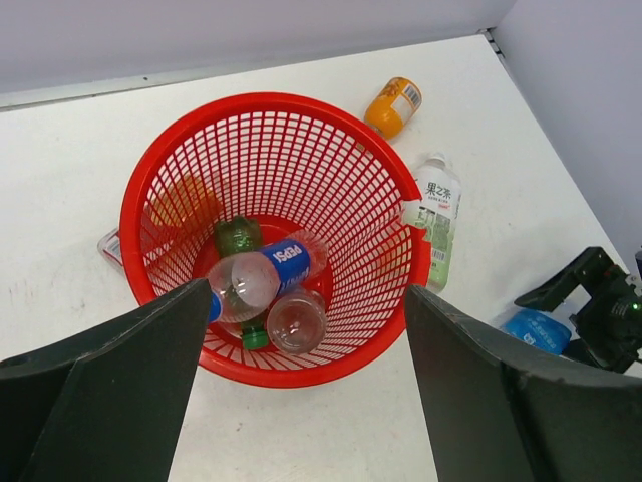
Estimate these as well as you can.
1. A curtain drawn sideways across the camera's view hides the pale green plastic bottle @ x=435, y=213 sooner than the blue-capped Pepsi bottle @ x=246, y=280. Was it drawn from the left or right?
right
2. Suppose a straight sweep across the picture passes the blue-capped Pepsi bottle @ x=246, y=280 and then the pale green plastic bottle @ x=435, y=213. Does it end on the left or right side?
right
